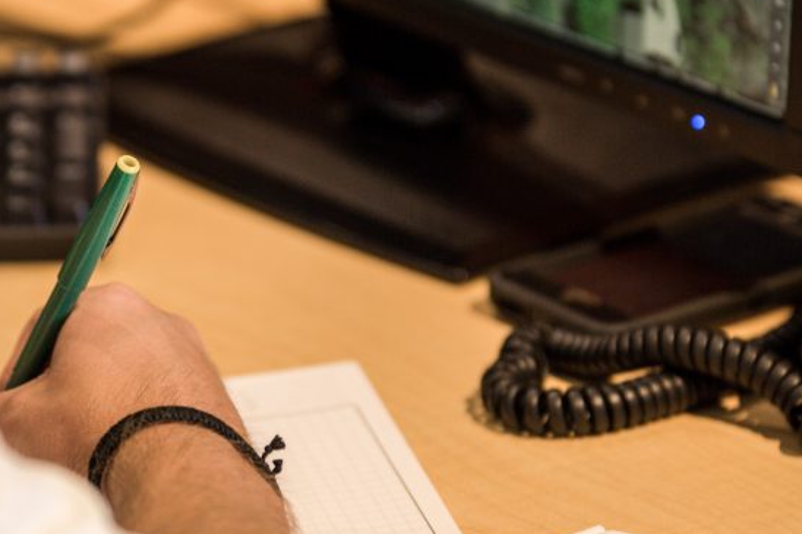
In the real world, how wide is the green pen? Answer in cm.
1.1cm
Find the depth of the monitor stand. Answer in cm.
122.4cm
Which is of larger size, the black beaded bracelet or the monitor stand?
The monitor stand
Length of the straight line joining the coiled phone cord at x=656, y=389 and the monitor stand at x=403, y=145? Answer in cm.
23.4cm
